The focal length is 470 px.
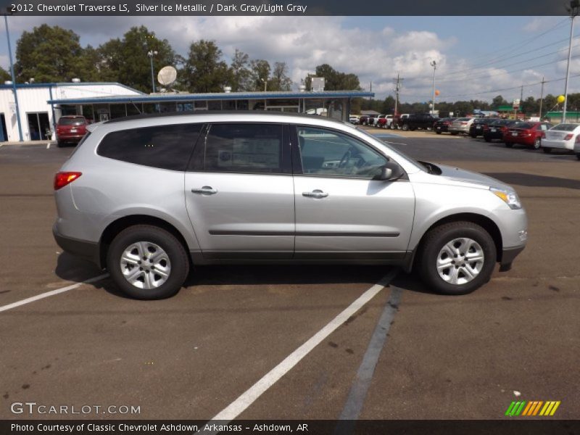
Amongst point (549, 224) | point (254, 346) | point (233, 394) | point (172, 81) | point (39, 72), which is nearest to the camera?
point (233, 394)

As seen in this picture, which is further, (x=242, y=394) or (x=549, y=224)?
(x=549, y=224)

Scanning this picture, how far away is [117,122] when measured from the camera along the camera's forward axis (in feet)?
15.7

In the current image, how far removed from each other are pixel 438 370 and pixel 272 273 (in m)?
2.42

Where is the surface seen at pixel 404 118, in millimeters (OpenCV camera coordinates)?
(11727, -10163, 48188)

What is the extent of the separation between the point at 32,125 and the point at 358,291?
40177mm

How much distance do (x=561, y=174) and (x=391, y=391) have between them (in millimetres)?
13832

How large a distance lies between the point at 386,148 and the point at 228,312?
218 centimetres

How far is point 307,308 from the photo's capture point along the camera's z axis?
4.43 m

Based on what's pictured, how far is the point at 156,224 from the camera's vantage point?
14.9 ft

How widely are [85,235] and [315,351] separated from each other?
2.49 metres

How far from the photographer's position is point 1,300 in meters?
4.63

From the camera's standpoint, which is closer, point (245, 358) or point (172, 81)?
point (245, 358)

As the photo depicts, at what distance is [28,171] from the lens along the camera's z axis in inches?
624

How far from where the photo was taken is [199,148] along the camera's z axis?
4520 millimetres

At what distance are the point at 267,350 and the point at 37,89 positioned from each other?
132ft

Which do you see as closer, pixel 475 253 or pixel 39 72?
pixel 475 253

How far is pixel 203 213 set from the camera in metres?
4.42

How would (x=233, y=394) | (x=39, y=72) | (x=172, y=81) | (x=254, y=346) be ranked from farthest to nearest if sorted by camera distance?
(x=39, y=72) > (x=172, y=81) > (x=254, y=346) > (x=233, y=394)

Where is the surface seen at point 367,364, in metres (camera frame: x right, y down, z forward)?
(0.57, 1.09, 3.47)

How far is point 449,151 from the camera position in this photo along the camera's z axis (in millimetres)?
23641

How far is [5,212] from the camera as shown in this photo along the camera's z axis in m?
8.81

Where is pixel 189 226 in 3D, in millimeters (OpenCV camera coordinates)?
(-951, 86, 4445)
